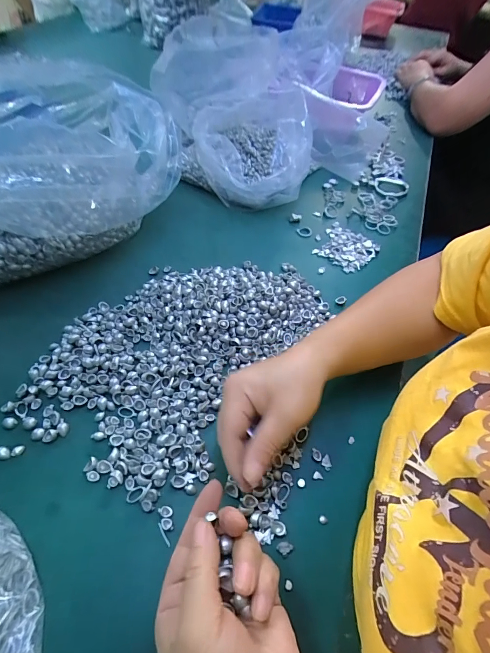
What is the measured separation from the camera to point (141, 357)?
0.36 meters

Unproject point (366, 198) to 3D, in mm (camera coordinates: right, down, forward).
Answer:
(204, -214, 570)

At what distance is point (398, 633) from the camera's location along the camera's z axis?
0.505 ft

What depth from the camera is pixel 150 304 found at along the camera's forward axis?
0.40 meters

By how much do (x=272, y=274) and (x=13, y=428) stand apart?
12.75 inches

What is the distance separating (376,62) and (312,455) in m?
0.98

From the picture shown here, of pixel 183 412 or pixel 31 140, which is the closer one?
pixel 183 412

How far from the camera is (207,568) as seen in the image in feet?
0.63

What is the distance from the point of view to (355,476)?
11.92 inches

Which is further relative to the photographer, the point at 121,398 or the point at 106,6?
the point at 106,6

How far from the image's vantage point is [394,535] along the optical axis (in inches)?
7.46

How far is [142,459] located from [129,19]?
55.25 inches

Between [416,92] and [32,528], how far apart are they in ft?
3.21

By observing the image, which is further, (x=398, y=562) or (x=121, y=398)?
(x=121, y=398)

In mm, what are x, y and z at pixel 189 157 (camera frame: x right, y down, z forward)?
(-94, -283, 572)

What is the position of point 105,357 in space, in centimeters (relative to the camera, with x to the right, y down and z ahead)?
(-14.3, 3.2, 34.9)

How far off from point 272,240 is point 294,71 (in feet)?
1.11

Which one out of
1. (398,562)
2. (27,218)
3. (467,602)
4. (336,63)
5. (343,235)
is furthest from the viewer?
(336,63)

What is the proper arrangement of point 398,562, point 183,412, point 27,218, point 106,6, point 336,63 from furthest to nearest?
point 106,6
point 336,63
point 27,218
point 183,412
point 398,562

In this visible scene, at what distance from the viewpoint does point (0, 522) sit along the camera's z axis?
0.25 metres

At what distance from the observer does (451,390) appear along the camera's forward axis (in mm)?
217

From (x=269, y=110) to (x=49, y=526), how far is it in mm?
617

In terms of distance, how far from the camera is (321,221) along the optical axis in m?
0.53
